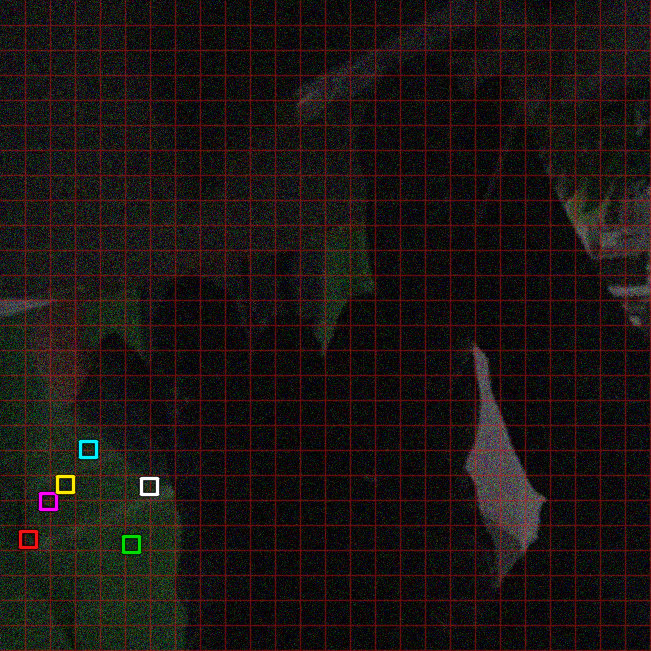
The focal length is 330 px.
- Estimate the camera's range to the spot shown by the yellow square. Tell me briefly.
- 114.4 centimeters from the camera.
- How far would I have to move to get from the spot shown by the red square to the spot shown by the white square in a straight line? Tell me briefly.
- Straight line: 36.3 centimeters.
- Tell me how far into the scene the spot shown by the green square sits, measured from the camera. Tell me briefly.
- Somewhere near 125.3 centimeters.
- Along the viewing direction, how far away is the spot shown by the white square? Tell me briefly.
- About 128.4 centimeters from the camera.
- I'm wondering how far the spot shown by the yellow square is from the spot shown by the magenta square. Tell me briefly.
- It's about 5.4 centimeters.
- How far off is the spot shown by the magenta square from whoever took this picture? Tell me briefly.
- Approximately 112.1 centimeters.
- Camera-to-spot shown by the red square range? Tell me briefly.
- Estimated at 109.7 centimeters.
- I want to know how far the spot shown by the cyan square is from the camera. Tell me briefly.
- It's 117.6 centimeters away.
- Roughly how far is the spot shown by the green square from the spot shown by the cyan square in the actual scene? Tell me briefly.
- Estimated: 26.2 centimeters.
